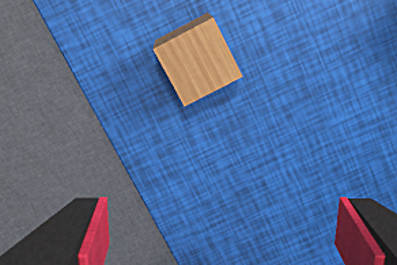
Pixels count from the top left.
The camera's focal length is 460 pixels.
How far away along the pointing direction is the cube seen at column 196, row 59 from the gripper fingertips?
23.9 centimeters

